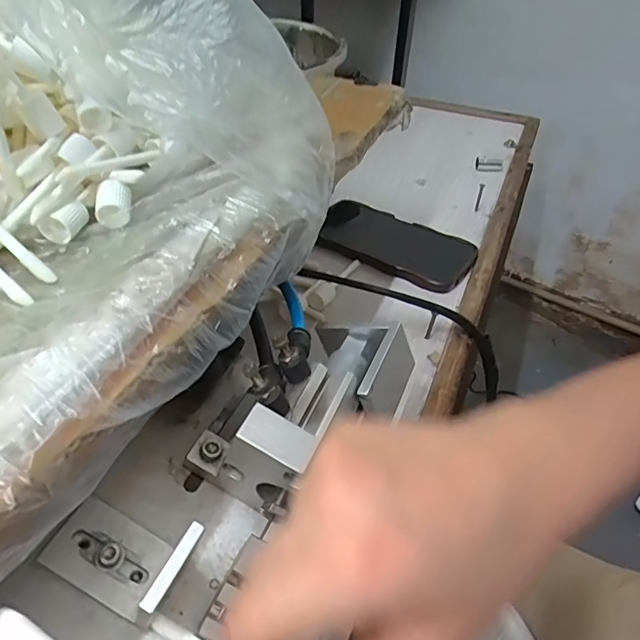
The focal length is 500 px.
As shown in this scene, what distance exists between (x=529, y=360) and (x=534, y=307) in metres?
0.208

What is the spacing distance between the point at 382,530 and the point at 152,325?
0.402 ft

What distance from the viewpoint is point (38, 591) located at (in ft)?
0.741

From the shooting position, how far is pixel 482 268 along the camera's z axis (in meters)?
0.491

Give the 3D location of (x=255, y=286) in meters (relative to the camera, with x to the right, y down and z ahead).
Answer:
(-0.032, -0.017, 0.248)

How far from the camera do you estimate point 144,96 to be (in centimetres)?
24.1

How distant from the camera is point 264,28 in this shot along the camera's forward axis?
266 mm

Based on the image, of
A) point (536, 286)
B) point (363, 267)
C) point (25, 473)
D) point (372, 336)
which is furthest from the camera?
point (536, 286)

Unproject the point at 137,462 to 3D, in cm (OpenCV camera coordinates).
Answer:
(-10.0, 7.8, 27.4)

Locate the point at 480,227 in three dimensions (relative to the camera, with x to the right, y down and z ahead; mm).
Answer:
(178, -102, 555)

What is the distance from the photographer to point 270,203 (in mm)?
265

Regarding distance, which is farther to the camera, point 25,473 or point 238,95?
point 238,95

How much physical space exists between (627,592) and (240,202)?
0.433 m

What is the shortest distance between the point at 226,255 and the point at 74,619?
18.0 centimetres

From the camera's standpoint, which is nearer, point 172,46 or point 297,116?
point 172,46

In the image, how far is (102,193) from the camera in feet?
0.914

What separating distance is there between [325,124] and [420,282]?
228 millimetres

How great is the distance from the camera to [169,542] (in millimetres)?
255

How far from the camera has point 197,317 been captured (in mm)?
226

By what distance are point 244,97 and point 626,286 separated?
4.394 ft

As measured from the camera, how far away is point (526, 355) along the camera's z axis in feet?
4.662

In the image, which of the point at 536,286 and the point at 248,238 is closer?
the point at 248,238

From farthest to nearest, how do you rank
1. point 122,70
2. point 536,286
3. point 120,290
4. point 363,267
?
1. point 536,286
2. point 363,267
3. point 122,70
4. point 120,290
